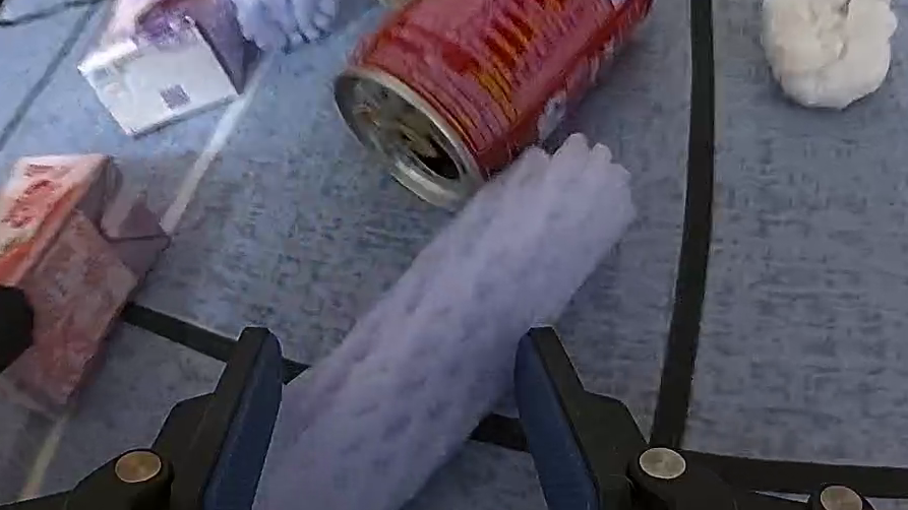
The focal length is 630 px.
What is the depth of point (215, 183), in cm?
20.0
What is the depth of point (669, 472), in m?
0.072
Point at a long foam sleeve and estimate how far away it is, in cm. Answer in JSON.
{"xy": [449, 341], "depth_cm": 11.6}
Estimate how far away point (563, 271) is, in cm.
12.5
